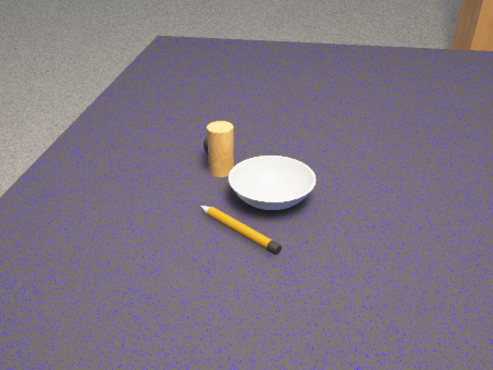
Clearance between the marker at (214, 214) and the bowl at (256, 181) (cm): 2.9 cm
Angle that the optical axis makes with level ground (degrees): 33°
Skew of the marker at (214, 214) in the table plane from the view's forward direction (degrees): 48°
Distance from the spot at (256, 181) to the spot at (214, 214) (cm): 9.9 cm
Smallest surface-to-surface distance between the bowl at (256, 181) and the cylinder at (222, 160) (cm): 2.5 cm
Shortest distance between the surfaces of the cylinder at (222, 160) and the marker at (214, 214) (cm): 8.3 cm
